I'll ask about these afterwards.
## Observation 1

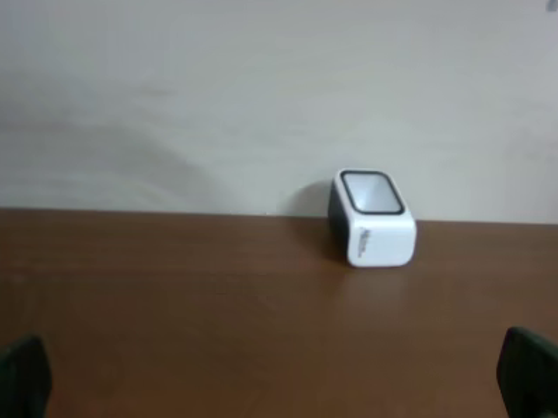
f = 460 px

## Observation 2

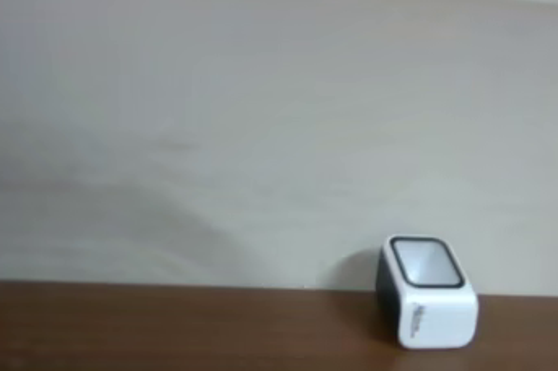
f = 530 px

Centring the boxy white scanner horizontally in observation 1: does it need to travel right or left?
left
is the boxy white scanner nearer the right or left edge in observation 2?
right
